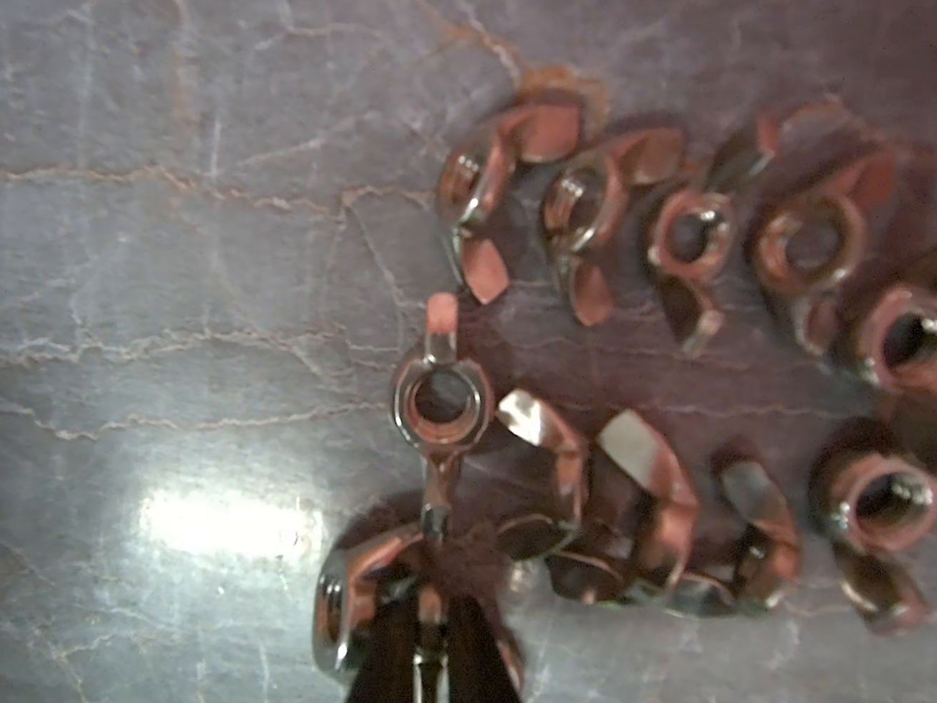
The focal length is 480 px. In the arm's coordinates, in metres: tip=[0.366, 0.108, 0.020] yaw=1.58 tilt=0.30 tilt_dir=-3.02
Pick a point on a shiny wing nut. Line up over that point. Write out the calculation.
Shiny wing nut: at (534, 132)
Spot straight below the gripper: (428, 613)
Offset right in the picture ≈ 0.017 m
Offset up in the picture ≈ 0.087 m
Picture right, in the arm's axes = (cos(yaw), sin(yaw)) = (cos(1.58), sin(1.58)) = (-0.009, 1.000)
Picture up, in the arm's axes = (-sin(yaw), cos(yaw)) = (-1.000, -0.009)
Move = offset right × picture right + offset up × picture up = 0.017 × (-0.009, 1.000) + 0.087 × (-1.000, -0.009) = (-0.087, 0.016) m
Goal = tip + move = (0.366, 0.108) + (-0.087, 0.016) = (0.279, 0.124) m
Distance to move = √((-0.087)² + 0.016²) = 0.088 m
Lined up already (within 0.02 m)? 0.088 ≥ 0.02, so no
